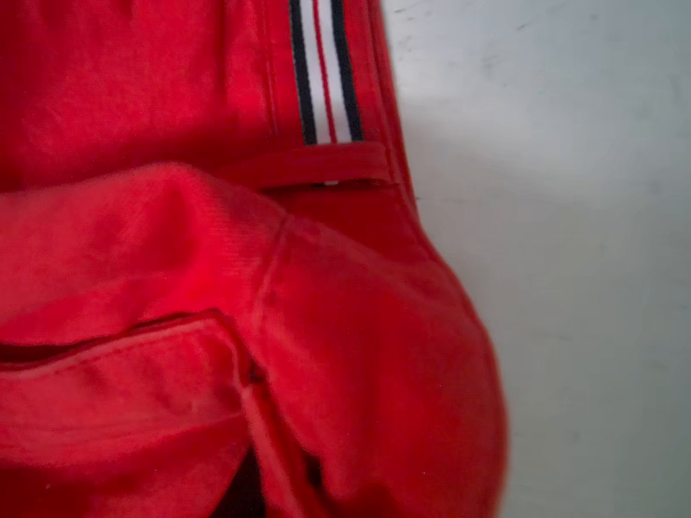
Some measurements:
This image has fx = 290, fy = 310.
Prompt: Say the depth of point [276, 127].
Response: 110 mm

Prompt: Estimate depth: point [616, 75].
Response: 105 mm

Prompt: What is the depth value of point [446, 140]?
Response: 107 mm

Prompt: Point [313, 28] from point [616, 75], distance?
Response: 107 mm

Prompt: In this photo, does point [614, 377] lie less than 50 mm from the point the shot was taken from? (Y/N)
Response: N

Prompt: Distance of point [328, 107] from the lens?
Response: 109 mm

